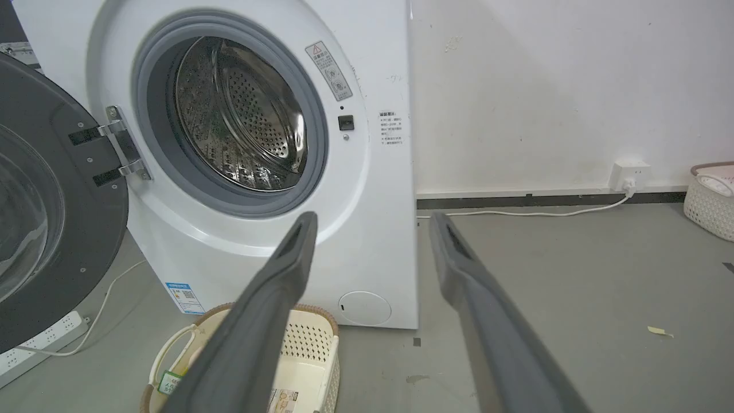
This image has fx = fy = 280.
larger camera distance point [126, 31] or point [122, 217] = point [122, 217]
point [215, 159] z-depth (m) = 0.630
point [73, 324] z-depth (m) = 0.741
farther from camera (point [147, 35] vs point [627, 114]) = point [627, 114]
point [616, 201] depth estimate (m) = 0.912
